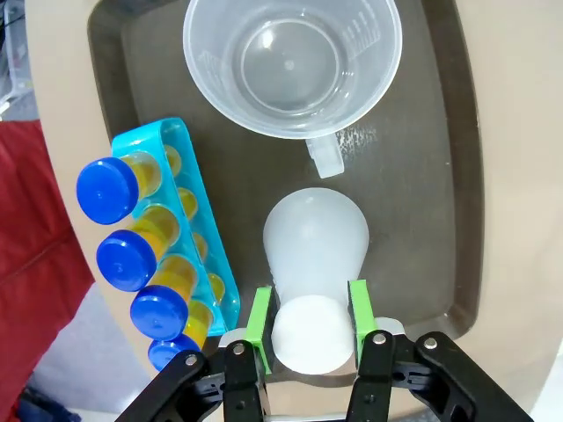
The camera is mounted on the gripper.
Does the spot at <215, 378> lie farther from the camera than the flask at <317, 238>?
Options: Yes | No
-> No
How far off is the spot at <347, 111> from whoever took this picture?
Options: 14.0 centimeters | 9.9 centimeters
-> 14.0 centimeters
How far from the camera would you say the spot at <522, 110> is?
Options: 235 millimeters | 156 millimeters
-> 235 millimeters
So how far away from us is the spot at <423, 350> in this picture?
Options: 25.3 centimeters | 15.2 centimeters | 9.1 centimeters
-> 9.1 centimeters
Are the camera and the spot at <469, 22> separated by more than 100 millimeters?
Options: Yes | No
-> Yes
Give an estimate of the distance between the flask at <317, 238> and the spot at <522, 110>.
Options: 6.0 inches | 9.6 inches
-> 9.6 inches
